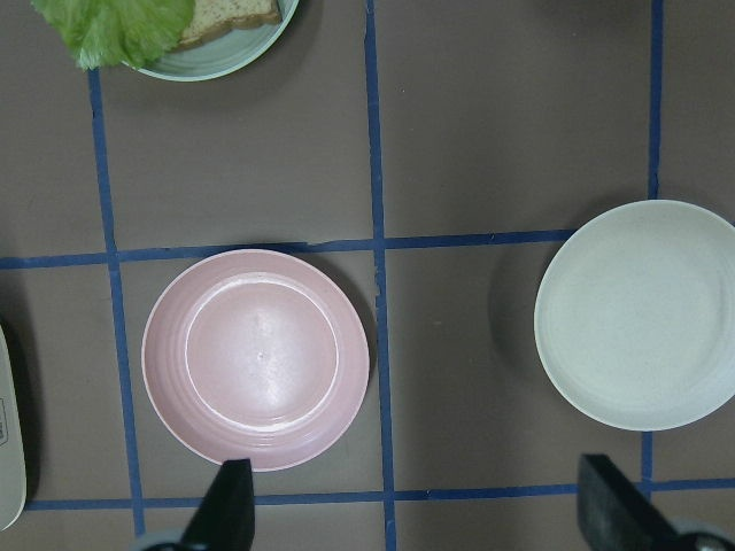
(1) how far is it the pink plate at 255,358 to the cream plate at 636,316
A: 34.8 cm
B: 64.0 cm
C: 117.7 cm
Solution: A
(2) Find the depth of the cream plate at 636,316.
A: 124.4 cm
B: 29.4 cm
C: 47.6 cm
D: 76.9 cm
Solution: C
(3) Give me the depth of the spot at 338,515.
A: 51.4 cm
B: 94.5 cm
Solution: A
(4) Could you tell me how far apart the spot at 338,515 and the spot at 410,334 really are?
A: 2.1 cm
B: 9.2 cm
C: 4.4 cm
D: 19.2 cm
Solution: D
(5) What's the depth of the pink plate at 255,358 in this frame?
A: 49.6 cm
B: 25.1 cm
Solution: A
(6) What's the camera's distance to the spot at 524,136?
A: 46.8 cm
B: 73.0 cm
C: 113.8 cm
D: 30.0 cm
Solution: A
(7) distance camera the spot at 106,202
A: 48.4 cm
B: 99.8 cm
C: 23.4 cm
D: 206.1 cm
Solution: A
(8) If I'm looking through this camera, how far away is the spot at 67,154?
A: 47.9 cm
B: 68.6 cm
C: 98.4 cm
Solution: A
